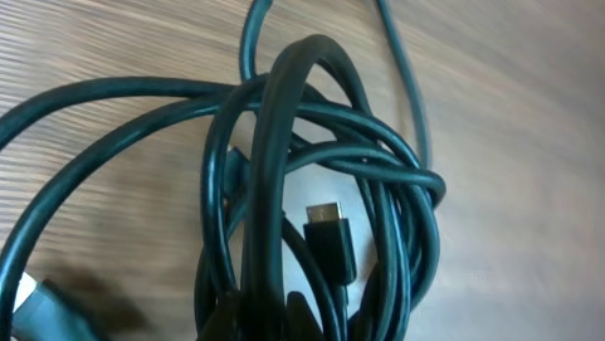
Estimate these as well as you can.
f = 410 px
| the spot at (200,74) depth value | 6.5in |
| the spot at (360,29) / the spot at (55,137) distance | 6.1in |
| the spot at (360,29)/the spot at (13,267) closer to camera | the spot at (13,267) |
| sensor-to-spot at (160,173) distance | 6.2in |
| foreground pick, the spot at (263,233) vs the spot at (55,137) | the spot at (263,233) |
